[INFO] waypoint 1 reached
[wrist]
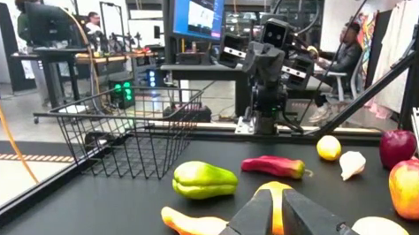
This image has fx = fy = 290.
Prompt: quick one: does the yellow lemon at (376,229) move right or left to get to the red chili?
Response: left

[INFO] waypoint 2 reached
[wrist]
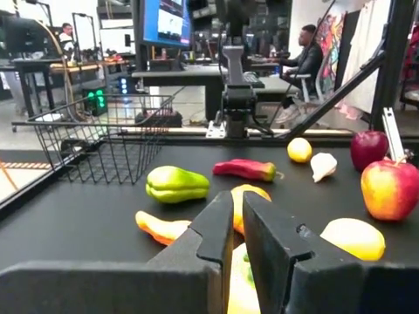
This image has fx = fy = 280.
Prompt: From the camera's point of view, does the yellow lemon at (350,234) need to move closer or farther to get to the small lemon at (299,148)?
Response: farther

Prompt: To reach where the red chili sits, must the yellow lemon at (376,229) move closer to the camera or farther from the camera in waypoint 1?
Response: farther

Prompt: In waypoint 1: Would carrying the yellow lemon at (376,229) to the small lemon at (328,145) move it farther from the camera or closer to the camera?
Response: farther

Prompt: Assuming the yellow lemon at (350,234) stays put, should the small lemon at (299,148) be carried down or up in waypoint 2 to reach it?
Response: down

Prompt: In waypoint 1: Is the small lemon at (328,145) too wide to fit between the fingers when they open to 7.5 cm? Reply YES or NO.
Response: NO

